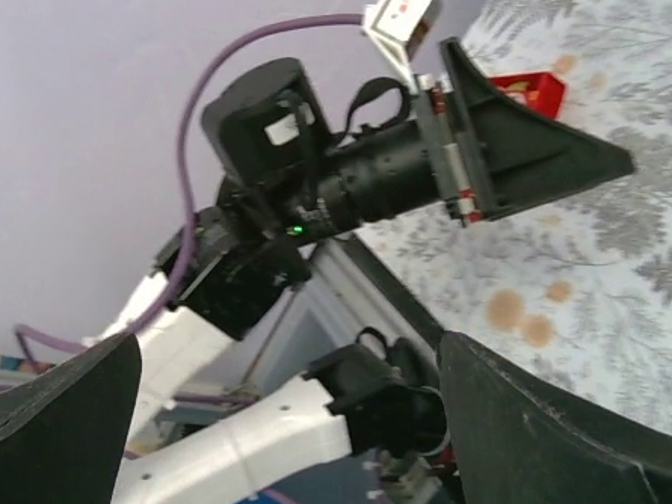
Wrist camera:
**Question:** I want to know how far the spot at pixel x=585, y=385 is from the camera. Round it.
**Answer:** Approx. 0.49 metres.

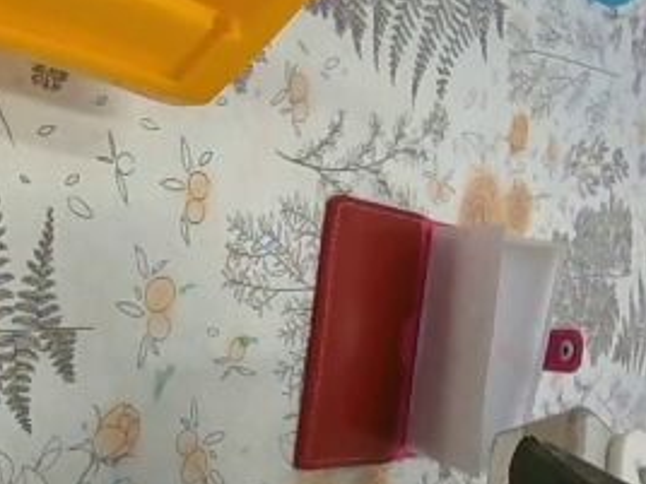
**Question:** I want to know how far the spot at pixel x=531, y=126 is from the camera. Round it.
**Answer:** Approx. 0.50 metres.

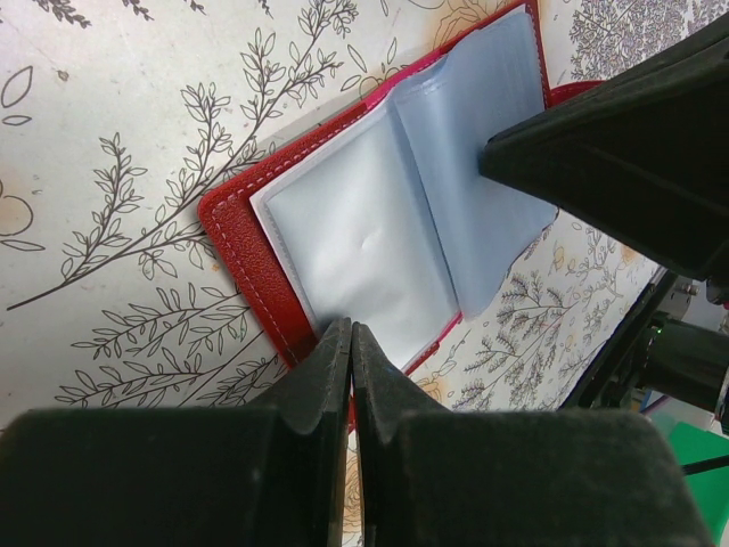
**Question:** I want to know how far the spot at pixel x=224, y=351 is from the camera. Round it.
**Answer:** Approx. 0.13 metres.

